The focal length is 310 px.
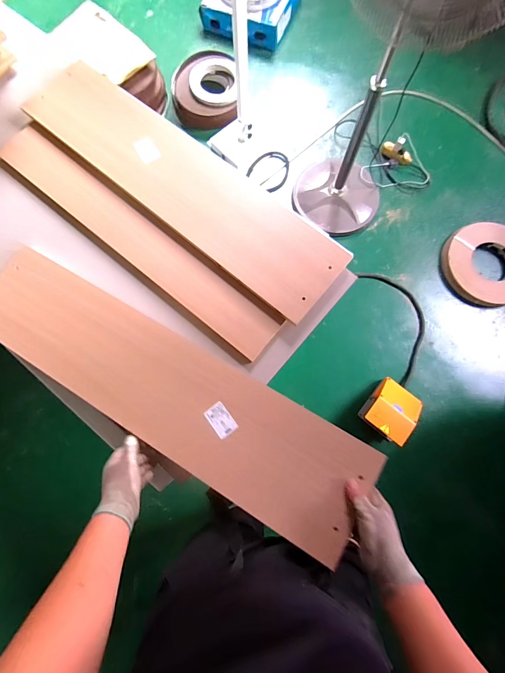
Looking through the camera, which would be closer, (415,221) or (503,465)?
(503,465)

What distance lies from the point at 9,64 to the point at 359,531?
4.586 feet

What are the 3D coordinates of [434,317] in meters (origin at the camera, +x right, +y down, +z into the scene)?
(0.844, -0.088, 1.454)

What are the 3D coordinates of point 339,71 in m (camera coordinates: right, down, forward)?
(0.476, -1.443, 1.712)

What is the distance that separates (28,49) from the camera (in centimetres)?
92.3

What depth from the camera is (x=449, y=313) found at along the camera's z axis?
4.741 ft

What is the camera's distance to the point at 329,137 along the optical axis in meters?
1.618

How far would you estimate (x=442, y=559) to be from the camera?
61.60 inches

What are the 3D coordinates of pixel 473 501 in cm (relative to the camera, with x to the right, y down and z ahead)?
(99.2, 74.0, 140.8)

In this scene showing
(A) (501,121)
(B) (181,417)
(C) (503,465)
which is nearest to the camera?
(B) (181,417)

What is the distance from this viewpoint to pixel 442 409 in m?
1.405

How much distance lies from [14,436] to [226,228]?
1.271 meters

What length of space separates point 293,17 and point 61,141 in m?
1.813

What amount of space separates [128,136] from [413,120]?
1.529 metres

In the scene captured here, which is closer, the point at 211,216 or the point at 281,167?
the point at 211,216

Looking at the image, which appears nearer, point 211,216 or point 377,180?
point 211,216

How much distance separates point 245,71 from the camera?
1.316 metres

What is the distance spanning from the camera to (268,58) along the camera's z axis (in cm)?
177.2

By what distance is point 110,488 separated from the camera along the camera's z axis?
0.509 m

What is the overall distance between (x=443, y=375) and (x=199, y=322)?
1250 millimetres

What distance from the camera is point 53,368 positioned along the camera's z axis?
0.637 m

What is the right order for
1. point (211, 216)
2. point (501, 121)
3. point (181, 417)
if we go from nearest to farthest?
point (181, 417) → point (211, 216) → point (501, 121)

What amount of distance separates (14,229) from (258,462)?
0.781m
